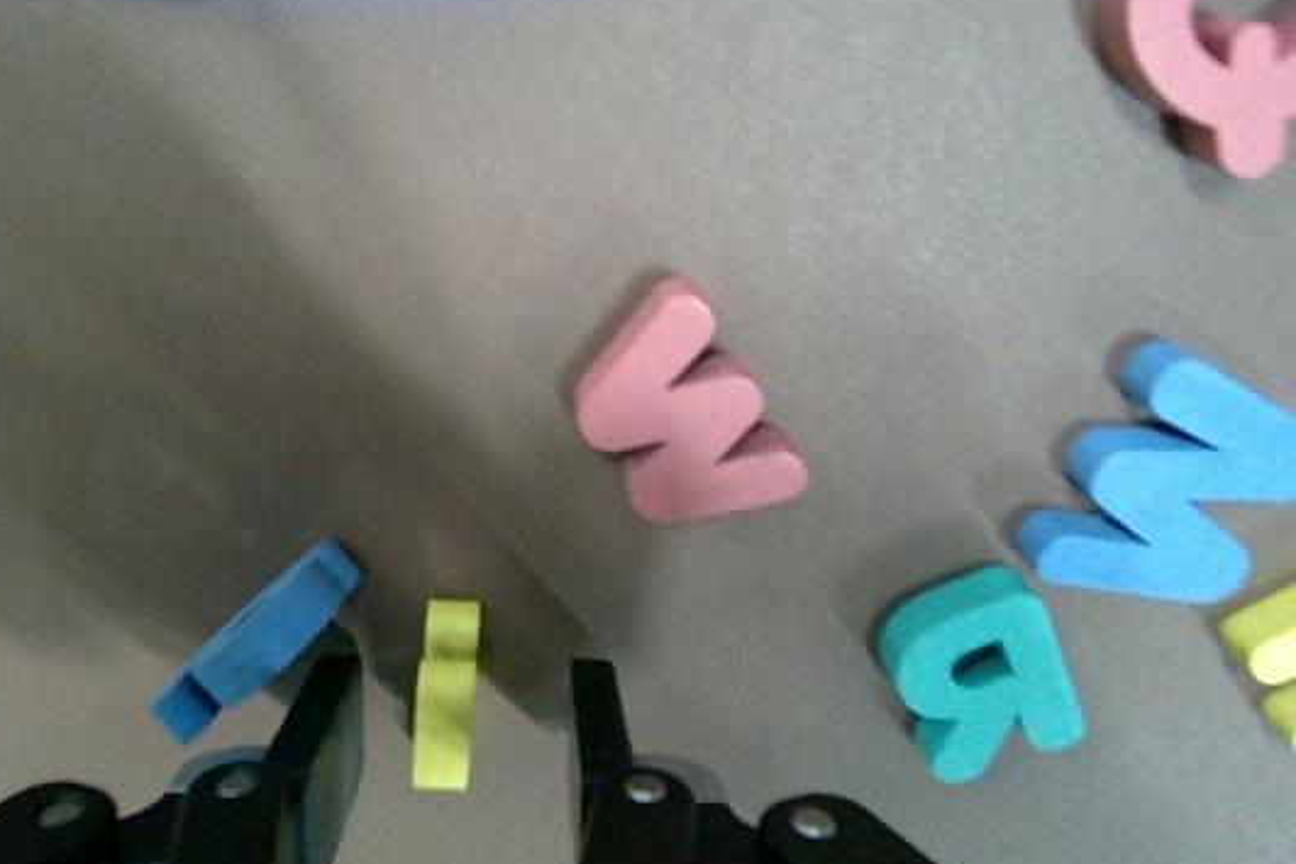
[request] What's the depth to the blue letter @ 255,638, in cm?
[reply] It's about 13.9 cm away.
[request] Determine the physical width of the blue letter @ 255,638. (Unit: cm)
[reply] Around 1.1 cm, I'd say.
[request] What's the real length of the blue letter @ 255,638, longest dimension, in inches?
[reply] Around 1.5 in, longest side.
